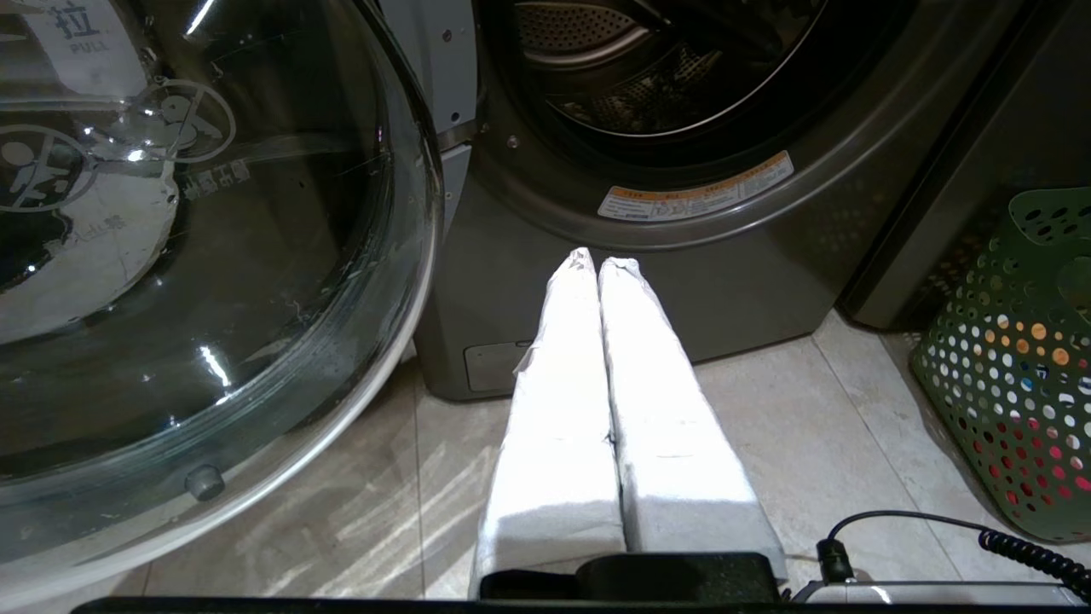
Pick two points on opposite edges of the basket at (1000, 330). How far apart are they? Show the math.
Real size ≈ 38.5 cm
Opposite edges: (1000, 223), (1000, 512)
Apparent size = 512 − 223 = 289 px
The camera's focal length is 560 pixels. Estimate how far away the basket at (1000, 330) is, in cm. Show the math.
Distance = focal length × real size ÷ apparent size = 560 × 38.5 ÷ 289 = 74.6 cm
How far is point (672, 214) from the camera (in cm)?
66.5
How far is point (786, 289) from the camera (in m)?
0.806
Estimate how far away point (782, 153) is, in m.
0.647
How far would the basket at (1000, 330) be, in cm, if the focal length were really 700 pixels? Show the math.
Distance = focal length × real size ÷ apparent size = 700 × 38.5 ÷ 289 = 93.3 cm
